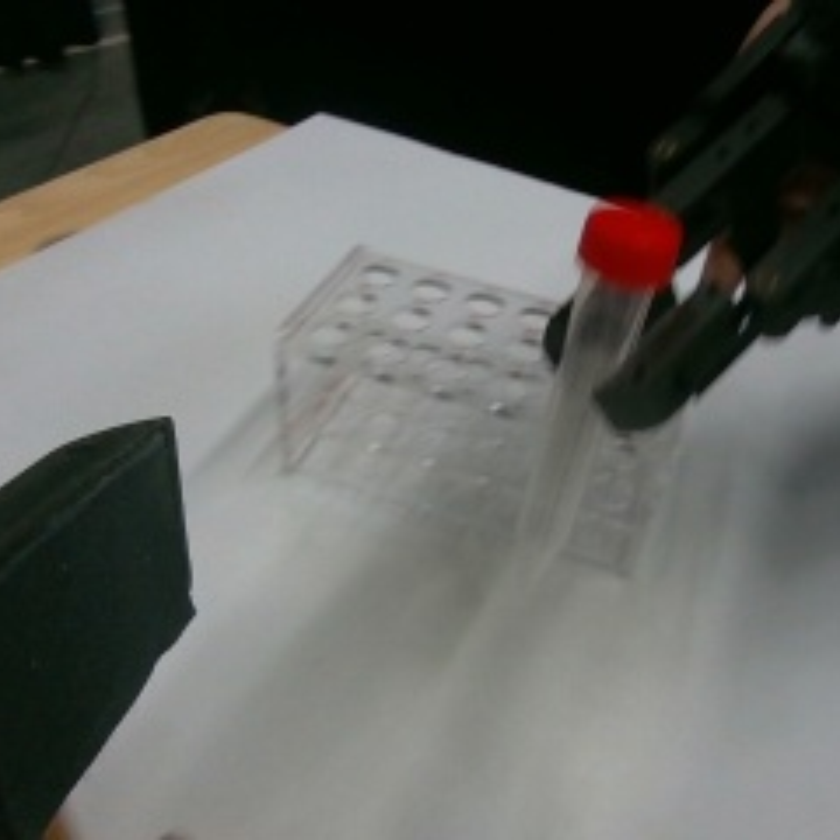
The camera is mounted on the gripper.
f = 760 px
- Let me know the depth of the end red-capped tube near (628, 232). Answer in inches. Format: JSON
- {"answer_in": 6.2}
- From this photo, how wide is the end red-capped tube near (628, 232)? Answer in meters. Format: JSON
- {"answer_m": 0.021}
